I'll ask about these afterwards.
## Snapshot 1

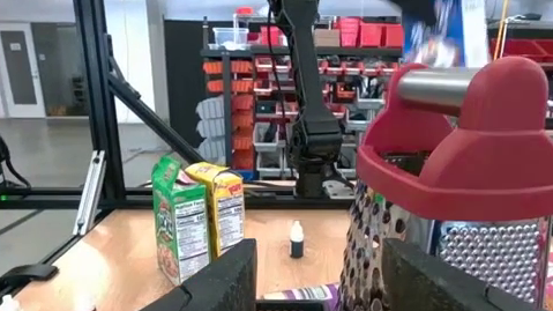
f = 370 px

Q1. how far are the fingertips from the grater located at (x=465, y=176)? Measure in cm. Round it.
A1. ~9 centimetres

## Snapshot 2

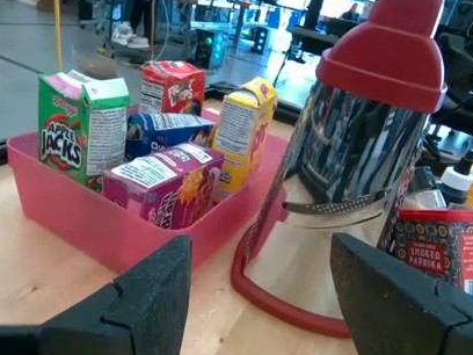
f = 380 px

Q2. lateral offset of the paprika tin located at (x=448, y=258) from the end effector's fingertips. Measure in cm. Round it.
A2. Right: 15 centimetres

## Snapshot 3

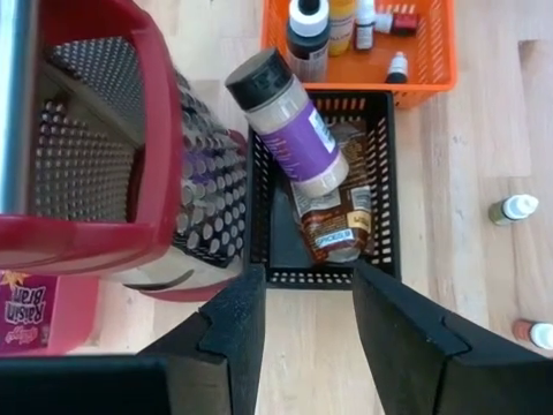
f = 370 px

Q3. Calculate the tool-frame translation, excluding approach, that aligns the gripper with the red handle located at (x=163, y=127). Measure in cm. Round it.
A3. Left: 5 centimetres, up: 4 centimetres

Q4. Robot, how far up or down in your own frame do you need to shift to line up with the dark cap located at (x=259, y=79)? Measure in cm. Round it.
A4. Up: 5 centimetres

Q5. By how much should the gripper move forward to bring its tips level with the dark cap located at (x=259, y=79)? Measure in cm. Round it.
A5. ~16 centimetres

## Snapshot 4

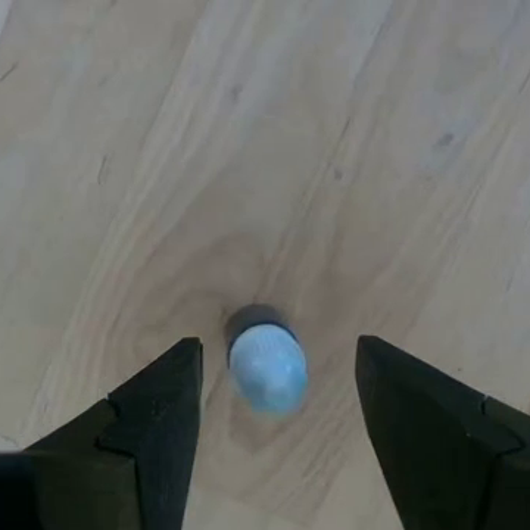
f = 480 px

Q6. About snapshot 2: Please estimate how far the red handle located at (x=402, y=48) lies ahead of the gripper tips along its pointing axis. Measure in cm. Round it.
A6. ~13 centimetres

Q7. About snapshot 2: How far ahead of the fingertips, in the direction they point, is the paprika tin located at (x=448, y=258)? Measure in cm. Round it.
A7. ~13 centimetres

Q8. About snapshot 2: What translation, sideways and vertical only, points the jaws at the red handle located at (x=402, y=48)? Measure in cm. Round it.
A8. Right: 9 centimetres, up: 5 centimetres

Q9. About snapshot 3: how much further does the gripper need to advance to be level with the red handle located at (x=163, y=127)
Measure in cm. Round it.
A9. ~5 centimetres

